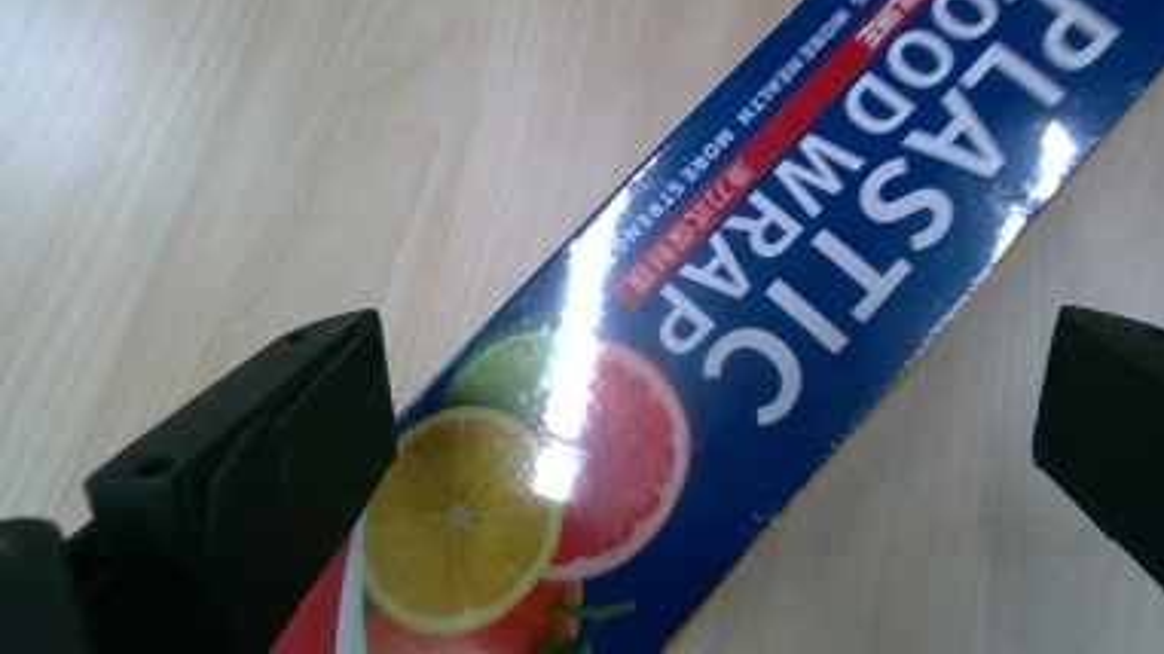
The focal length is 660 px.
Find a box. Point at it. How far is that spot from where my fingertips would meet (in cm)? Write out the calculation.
Where the fingertips would meet: pixel (708, 325), depth ≈ 11.2 cm
Box: pixel (627, 426), depth ≈ 9.4 cm
Forward = object depth − fingertip depth = 9.4 − 11.2 = -1.8 cm
Right of the fingertips ≈ -1.3 cm
Down from the fingertips ≈ 1.3 cm
Total distance = √(forward² + right² + down²) = √((-1.8)² + (-1.3)² + 1.3²) = 2.6 cm
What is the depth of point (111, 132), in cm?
16.9
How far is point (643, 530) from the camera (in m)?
0.090
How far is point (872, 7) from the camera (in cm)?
10.5
